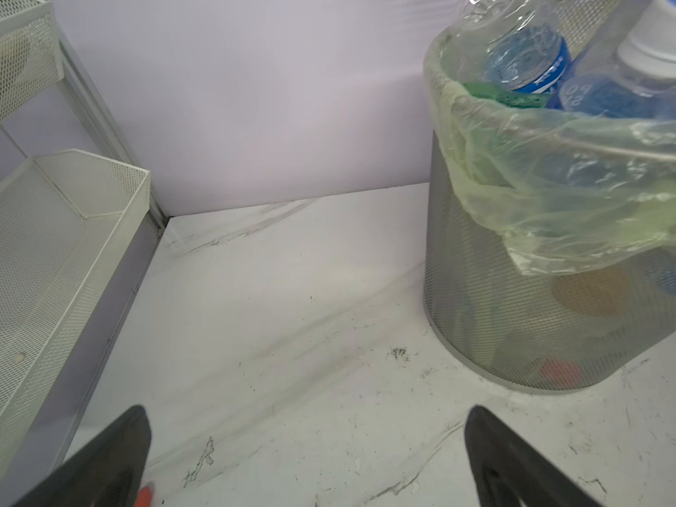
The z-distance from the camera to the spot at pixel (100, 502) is 7.4 centimetres.
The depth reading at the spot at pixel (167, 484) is 32.4 centimetres.
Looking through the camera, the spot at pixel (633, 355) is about 29.5 centimetres away.
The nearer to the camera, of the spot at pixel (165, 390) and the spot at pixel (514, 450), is the spot at pixel (514, 450).
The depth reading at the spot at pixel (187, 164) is 56.8 centimetres.
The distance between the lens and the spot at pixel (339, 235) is 53.4 centimetres.
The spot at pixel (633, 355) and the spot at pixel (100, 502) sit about 38.3 centimetres from each other.
